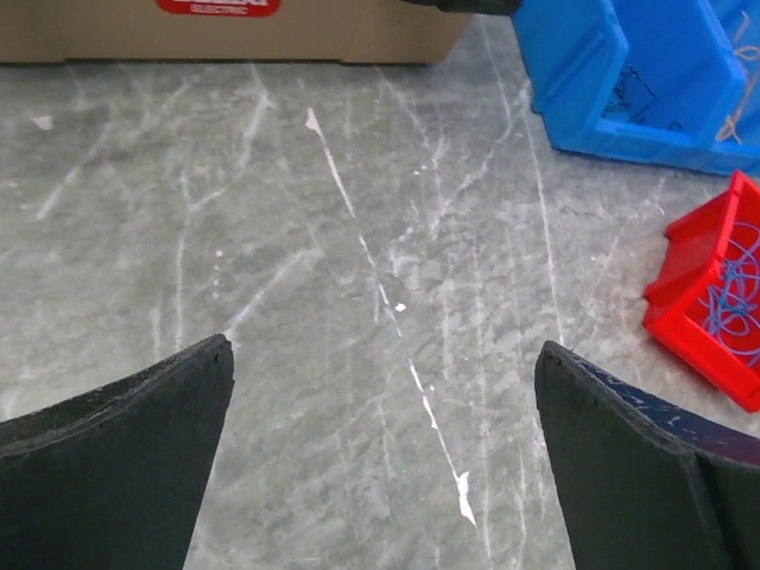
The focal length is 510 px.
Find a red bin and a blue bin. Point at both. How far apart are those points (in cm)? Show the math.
Red bin: at (736, 293), depth ≈ 49.2 cm
Blue bin: at (677, 68), depth ≈ 50.5 cm
Difference across the image ≈ 23.0 cm
Depth difference = 50.5 - 49.2 = 1.3 cm
Distance = √(difference across the image² + depth difference²) = √(23.0² + 1.3²) = 23.0 cm
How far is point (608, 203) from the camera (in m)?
0.503
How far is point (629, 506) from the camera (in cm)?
8.6
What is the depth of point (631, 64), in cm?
55.8
